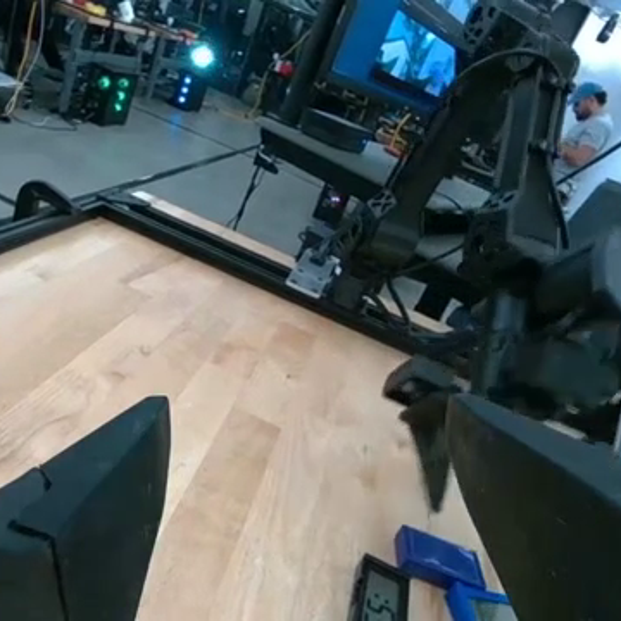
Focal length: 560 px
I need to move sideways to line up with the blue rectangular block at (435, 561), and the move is 0.118 meters right.
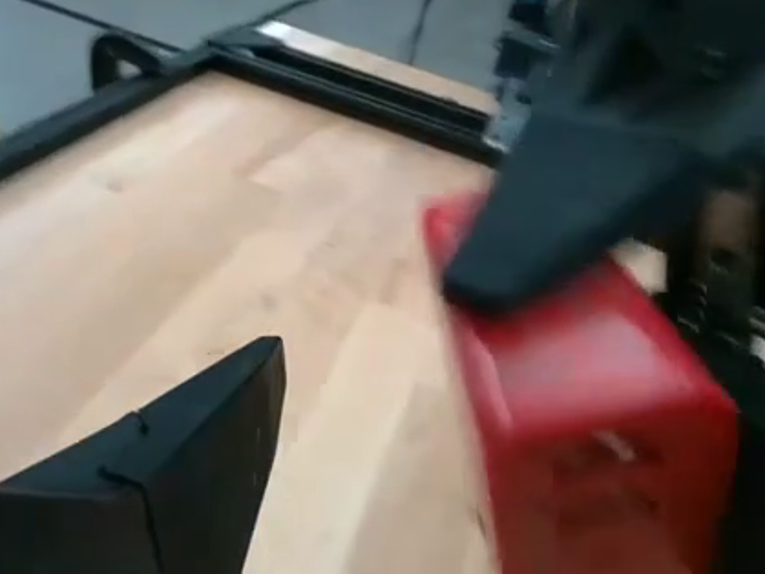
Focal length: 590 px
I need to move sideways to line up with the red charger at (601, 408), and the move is 0.012 meters right.
